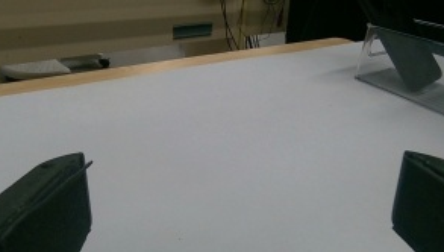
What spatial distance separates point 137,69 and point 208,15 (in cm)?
119.7

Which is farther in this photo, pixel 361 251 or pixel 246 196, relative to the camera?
pixel 246 196

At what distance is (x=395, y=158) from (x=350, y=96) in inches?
5.41

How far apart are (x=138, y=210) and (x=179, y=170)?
5.2 cm

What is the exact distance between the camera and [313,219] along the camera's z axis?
22.4 cm

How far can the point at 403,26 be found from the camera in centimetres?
46.2

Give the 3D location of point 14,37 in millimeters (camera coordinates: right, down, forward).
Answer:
(-791, -337, 1227)

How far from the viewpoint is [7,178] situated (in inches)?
9.35

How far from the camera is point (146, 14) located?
1.45m

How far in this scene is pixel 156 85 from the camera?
411 millimetres

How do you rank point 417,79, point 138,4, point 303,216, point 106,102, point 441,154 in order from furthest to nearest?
point 138,4 > point 417,79 > point 106,102 > point 441,154 > point 303,216

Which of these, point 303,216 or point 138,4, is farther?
point 138,4

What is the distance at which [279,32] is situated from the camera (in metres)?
1.87

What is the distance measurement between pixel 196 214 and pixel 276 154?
10.3 cm

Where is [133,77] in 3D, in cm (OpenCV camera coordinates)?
(-11.5, -6.2, 42.7)

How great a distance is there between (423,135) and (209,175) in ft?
0.74

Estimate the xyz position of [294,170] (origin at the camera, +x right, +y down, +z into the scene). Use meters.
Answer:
(0.059, 0.037, 0.272)

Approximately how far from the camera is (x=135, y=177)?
251 mm

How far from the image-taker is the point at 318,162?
0.28 metres

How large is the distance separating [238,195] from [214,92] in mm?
188

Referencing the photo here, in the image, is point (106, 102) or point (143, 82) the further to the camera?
point (143, 82)

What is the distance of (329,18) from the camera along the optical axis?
4.965 ft

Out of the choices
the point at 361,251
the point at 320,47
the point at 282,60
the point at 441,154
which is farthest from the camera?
the point at 320,47
